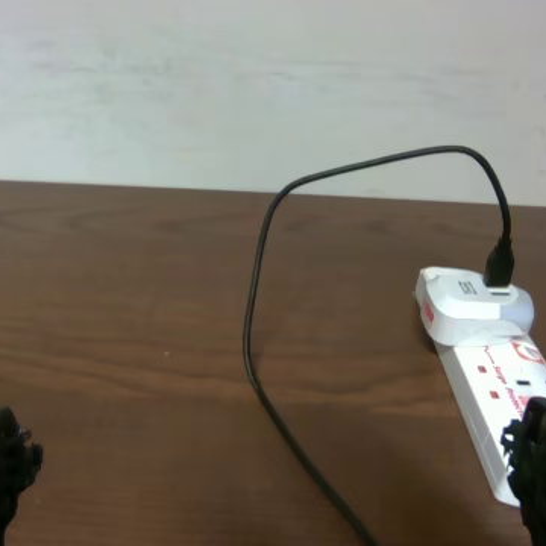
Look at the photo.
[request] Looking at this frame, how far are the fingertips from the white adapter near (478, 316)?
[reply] Looks like 11 in.
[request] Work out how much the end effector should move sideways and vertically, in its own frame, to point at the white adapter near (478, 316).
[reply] Move the gripper 6 in right and 4 in down.
